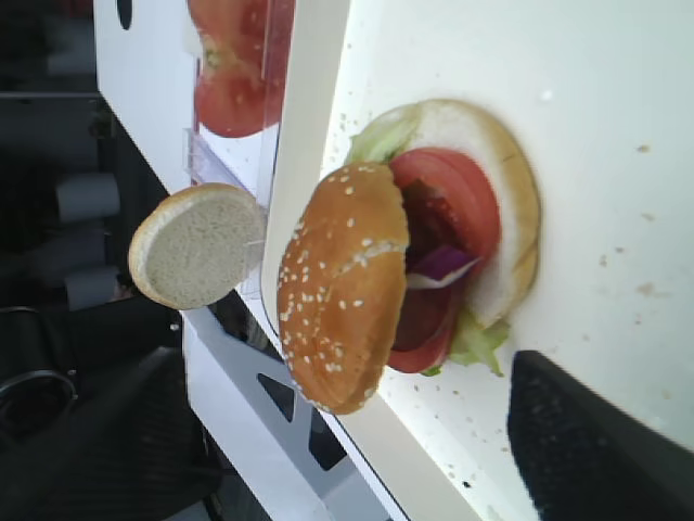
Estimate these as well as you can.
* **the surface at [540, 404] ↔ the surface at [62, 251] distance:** 154 in
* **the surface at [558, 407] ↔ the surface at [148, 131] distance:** 22 in
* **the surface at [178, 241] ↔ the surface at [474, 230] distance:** 8 in
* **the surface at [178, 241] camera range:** 12 in
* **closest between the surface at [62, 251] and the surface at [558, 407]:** the surface at [558, 407]
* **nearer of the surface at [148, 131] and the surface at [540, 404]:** the surface at [540, 404]
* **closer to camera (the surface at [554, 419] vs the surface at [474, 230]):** the surface at [554, 419]
